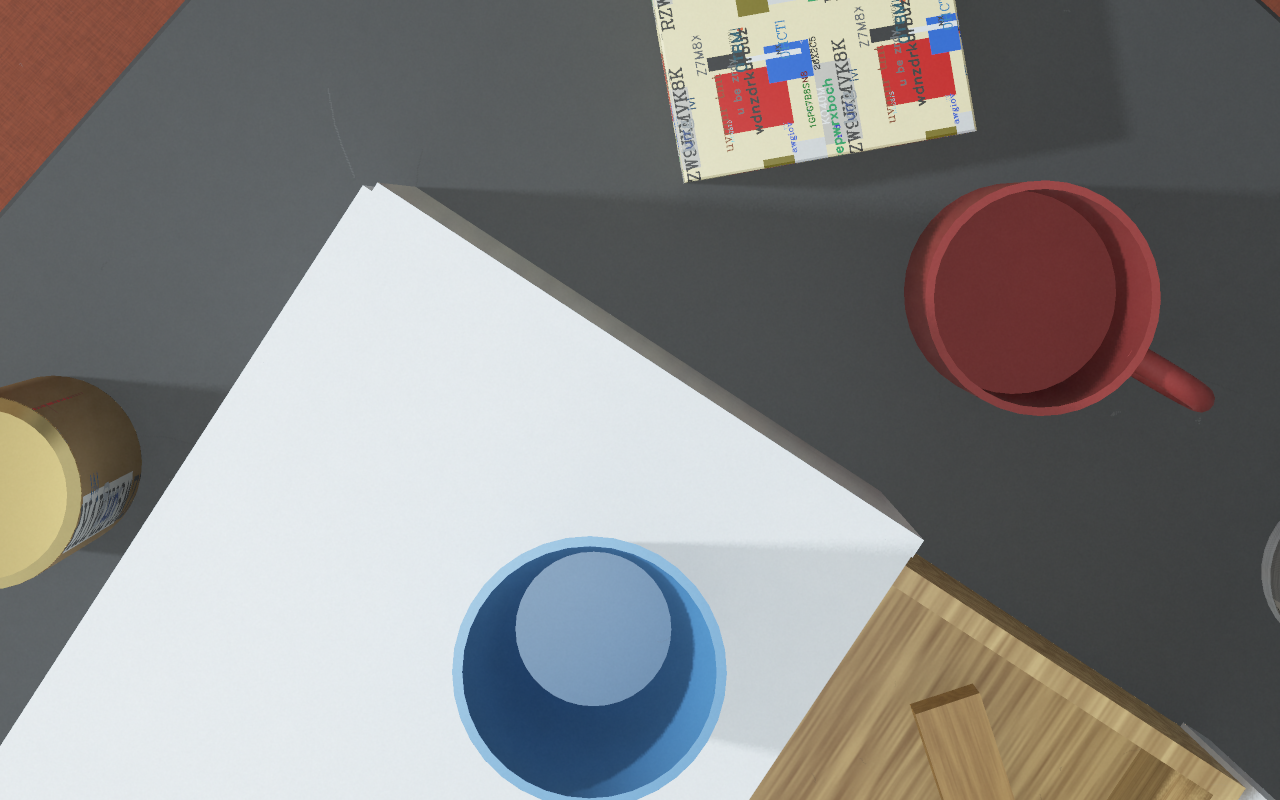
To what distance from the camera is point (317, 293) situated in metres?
0.88

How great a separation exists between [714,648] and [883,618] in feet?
0.80

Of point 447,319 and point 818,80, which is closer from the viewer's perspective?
point 447,319

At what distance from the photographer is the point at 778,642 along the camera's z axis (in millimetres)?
885

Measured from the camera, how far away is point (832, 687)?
3.387 ft

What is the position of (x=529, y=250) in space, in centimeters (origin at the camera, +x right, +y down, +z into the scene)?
(-4.2, -5.7, 103.0)

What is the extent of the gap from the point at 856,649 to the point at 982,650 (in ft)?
0.16

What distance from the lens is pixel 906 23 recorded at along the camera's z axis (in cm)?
98.5

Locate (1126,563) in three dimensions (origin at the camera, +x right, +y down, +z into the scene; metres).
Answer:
(0.187, 0.063, 1.039)

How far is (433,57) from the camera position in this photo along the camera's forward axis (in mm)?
1025

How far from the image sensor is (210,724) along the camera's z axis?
88.6cm

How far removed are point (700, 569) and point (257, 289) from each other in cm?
24.2

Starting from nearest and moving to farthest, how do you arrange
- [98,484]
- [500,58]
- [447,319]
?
[447,319], [98,484], [500,58]

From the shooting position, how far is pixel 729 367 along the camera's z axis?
103.4cm

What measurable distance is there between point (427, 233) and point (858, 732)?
0.933ft

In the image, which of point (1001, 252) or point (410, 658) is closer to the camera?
point (410, 658)

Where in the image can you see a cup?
[589,671]

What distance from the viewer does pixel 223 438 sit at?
88.0 centimetres
